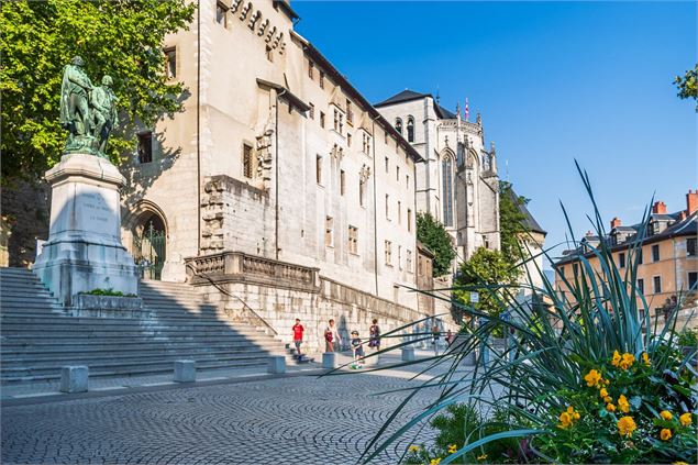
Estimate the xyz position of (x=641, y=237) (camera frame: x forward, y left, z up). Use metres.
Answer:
(3.63, -1.76, -0.03)

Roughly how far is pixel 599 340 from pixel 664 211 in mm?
67867

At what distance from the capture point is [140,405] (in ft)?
33.4

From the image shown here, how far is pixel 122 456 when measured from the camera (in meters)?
6.23

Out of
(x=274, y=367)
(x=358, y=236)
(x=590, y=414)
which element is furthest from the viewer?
(x=358, y=236)

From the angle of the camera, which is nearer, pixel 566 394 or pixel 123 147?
pixel 566 394

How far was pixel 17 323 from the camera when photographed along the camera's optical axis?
1495 cm

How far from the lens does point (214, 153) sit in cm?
2838

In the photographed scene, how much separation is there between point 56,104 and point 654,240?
5355 cm

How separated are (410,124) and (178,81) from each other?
164 ft

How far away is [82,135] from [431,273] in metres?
45.4

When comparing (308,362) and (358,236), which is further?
(358,236)

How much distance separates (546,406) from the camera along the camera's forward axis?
389 centimetres

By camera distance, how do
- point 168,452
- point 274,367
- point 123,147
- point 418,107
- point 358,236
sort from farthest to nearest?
point 418,107, point 358,236, point 123,147, point 274,367, point 168,452

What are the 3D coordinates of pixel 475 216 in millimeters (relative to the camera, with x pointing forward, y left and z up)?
(74875, -15671, 2044)

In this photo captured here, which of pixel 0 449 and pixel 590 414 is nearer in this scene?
pixel 590 414

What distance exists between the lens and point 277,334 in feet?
77.6

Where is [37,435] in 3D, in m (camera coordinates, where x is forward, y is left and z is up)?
(7.36, 3.79, -2.48)

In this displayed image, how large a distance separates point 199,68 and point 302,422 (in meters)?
23.1

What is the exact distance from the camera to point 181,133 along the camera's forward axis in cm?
2830

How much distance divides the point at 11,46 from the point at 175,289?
397 inches

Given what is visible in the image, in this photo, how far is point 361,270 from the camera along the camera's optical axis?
43.5 metres

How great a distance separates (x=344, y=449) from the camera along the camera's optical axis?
667 cm
